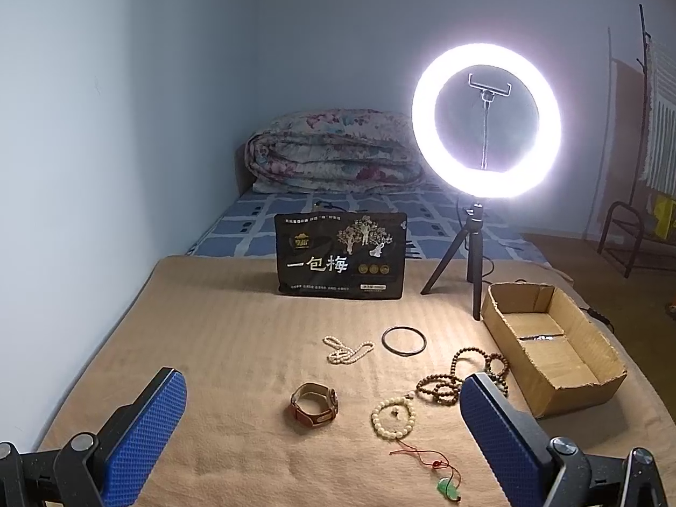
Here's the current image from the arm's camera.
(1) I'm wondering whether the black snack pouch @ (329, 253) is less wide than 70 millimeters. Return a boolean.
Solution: false
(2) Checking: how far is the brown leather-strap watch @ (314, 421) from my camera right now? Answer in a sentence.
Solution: The brown leather-strap watch @ (314, 421) appears at a camera distance of 15.2 inches.
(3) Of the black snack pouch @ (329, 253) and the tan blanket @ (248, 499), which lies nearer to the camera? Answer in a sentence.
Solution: Between the black snack pouch @ (329, 253) and the tan blanket @ (248, 499), the one more in the foreground is the tan blanket.
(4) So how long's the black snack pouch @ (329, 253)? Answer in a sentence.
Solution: The longest visible dimension of the black snack pouch @ (329, 253) is 9.5 inches.
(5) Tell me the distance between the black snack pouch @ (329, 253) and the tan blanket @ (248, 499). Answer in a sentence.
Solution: The straight-line distance between the black snack pouch @ (329, 253) and the tan blanket @ (248, 499) is 17.4 inches.
